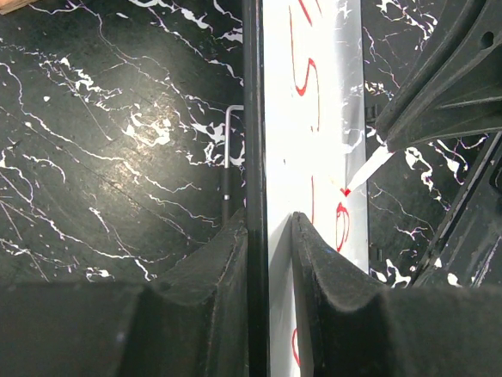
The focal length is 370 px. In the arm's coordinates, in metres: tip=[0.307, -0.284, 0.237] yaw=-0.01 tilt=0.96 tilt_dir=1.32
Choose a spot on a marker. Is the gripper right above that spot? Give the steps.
Marker: at (381, 155)
Where the gripper would land: (200, 202)
Offset right in the picture ≈ 0.103 m
Offset up in the picture ≈ 0.036 m
Picture right, in the arm's axes = (cos(yaw), sin(yaw)) = (cos(-0.01), sin(-0.01)) = (1.000, -0.010)
Picture up, in the arm's axes = (-sin(yaw), cos(yaw)) = (0.010, 1.000)
Move = offset right × picture right + offset up × picture up = 0.103 × (1.000, -0.010) + 0.036 × (0.010, 1.000) = (0.103, 0.035) m
New position = tip + move = (0.307, -0.284) + (0.103, 0.035) = (0.410, -0.249) m
Distance to move = √(0.103² + 0.035²) = 0.109 m
Lined up (within 0.02 m)? 0.109 ≥ 0.02, so no
